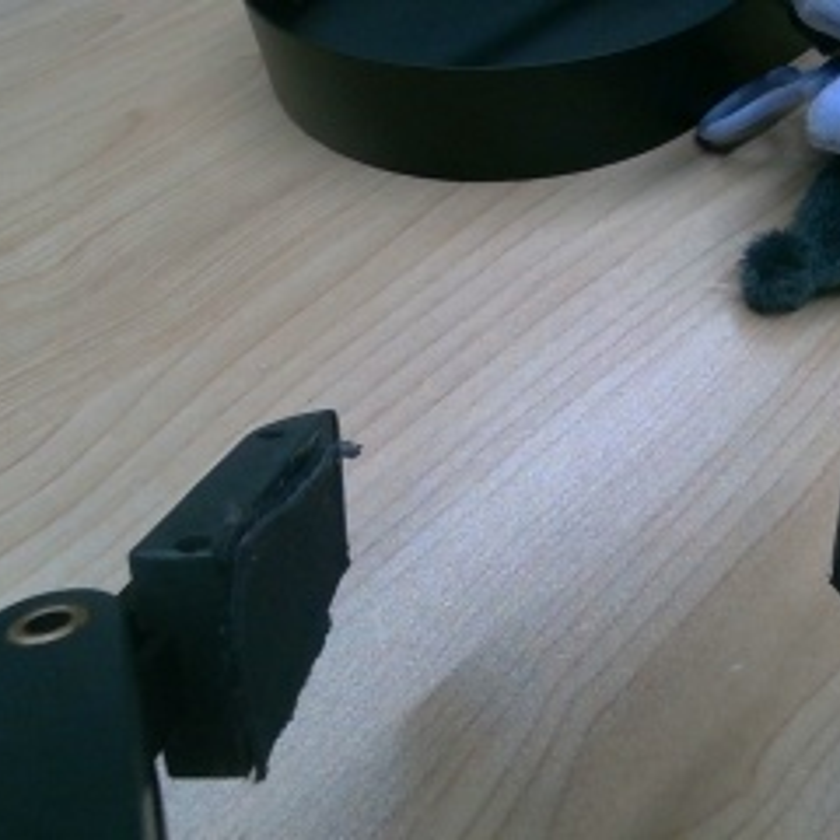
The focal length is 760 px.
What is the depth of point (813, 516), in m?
0.135
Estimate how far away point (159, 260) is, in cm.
18.5
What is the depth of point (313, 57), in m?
0.187
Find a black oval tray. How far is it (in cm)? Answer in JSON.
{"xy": [449, 89], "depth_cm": 17.8}
